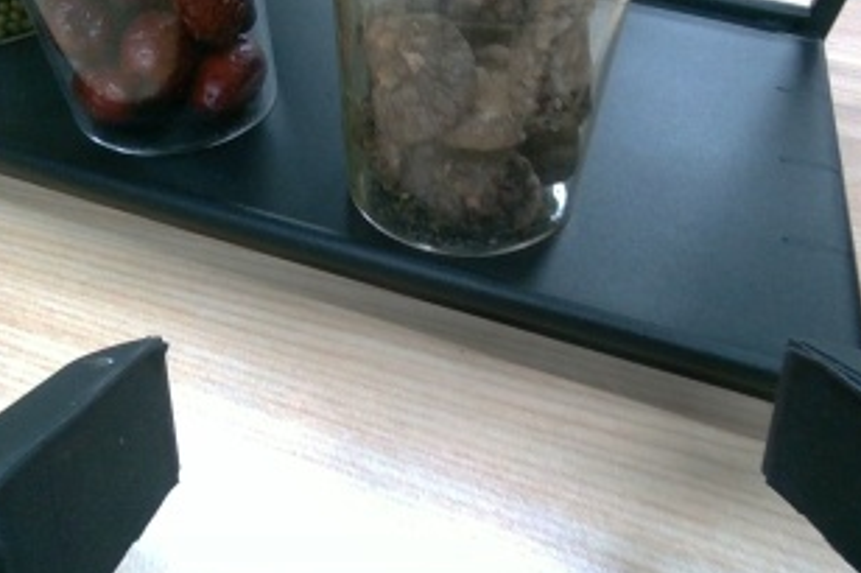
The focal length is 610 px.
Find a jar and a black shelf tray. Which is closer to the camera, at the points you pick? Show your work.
Jar: pixel (473, 57), depth ≈ 12.1 cm
Black shelf tray: pixel (697, 266), depth ≈ 15.4 cm
Depths: 12.1 < 15.4
Closer: jar
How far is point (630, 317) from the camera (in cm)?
13.7
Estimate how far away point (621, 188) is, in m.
0.174
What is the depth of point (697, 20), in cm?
24.4
